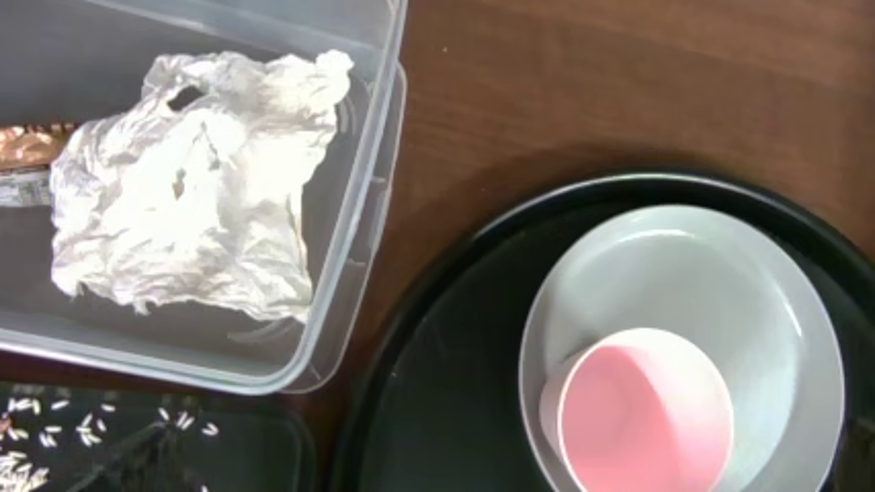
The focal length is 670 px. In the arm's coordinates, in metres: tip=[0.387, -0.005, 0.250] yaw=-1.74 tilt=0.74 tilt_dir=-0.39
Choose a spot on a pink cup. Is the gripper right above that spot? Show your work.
Pink cup: at (634, 394)
Where the gripper would land: (411, 414)
Gap right in the image ≈ 0.119 m
Gap up in the image ≈ 0.011 m
Image right, in the arm's axes = (cos(yaw), sin(yaw)) = (cos(-1.74), sin(-1.74)) = (-0.168, -0.986)
Image up, in the arm's axes = (-sin(yaw), cos(yaw)) = (0.986, -0.168)
Move = gap right × image right + gap up × image up = 0.119 × (-0.168, -0.986) + 0.011 × (0.986, -0.168) = (-0.009, -0.119) m
New position = tip + move = (0.387, -0.005) + (-0.009, -0.119) = (0.378, -0.124) m
Length of the move = √((-0.009)² + (-0.119)²) = 0.119 m
Lined up (within 0.02 m)? 0.119 ≥ 0.02, so no
